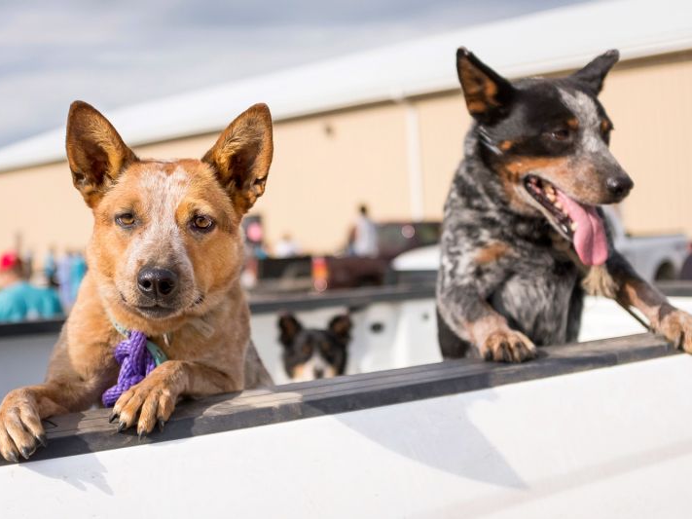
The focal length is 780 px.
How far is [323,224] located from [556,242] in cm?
1994

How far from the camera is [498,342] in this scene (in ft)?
8.50

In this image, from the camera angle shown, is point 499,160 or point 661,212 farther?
point 661,212

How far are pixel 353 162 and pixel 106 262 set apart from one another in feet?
66.0

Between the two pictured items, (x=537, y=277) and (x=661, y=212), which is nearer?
(x=537, y=277)

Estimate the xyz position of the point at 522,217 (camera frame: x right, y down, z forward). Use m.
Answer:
(0.78, -0.18, 3.45)

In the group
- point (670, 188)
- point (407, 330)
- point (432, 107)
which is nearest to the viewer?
point (407, 330)

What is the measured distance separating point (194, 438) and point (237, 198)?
43.4 inches

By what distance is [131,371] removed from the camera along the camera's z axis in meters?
2.38

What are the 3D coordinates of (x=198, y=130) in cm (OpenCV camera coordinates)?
(-478, -415, 2507)

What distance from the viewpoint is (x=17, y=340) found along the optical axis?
395cm

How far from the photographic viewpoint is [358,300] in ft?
16.9

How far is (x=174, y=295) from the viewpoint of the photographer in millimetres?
2204

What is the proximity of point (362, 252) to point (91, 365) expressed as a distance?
45.8 feet

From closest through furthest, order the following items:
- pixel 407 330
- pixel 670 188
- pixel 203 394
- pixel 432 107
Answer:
pixel 203 394 → pixel 407 330 → pixel 670 188 → pixel 432 107

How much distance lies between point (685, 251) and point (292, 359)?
867 centimetres

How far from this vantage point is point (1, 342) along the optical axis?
12.7ft

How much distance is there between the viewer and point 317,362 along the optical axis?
4.96 meters

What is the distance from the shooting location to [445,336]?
3703 millimetres

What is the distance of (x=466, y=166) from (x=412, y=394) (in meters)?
1.87

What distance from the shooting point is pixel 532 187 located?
3.32 meters

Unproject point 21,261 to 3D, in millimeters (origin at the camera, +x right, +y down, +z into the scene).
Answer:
(-2992, 18, 7142)

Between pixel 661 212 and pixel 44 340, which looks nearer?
pixel 44 340
